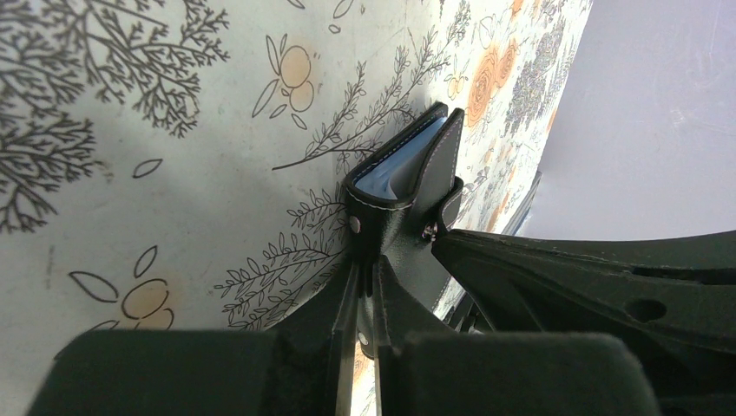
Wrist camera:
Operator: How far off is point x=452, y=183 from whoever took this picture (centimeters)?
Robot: 17.7
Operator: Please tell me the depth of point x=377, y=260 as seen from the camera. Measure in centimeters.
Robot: 13.0
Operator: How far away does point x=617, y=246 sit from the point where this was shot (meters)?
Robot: 0.129
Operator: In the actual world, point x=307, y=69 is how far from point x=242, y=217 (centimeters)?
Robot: 4.0
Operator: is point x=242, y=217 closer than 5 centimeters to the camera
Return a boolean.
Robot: False
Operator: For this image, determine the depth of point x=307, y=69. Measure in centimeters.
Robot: 9.2
